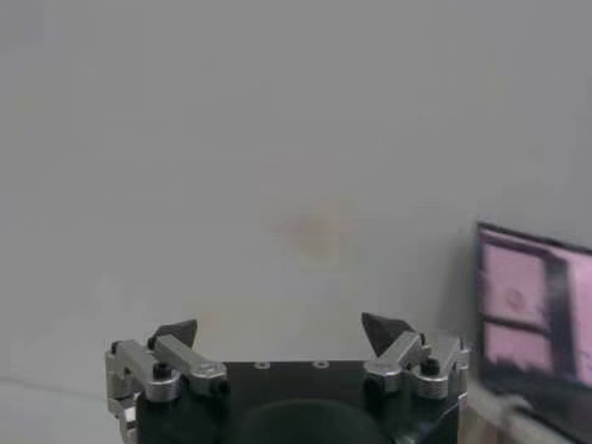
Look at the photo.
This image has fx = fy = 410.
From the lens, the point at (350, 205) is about 69.8 centimetres away.
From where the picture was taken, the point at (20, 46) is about 58.4 centimetres away.
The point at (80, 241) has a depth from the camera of 59.5 centimetres.
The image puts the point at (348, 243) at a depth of 69.5 centimetres.
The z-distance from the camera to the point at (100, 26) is 61.0 centimetres.
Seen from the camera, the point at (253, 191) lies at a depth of 65.8 centimetres.
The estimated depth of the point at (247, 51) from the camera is 65.9 centimetres.
